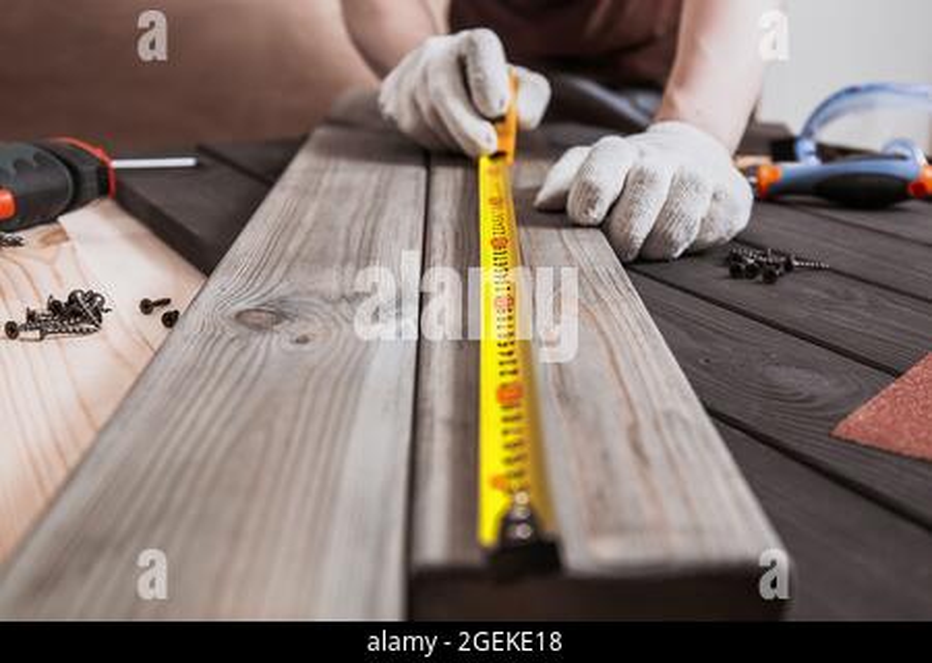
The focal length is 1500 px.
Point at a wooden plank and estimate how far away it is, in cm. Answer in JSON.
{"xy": [595, 448], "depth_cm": 62.4}
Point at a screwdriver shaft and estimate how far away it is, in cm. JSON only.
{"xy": [154, 162], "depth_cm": 116.3}
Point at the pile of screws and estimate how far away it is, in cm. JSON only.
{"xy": [767, 264], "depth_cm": 90.8}
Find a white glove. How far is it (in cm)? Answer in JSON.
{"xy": [653, 191], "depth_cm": 88.5}
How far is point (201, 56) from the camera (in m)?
1.453
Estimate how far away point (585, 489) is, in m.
0.597
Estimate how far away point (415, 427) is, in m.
0.645
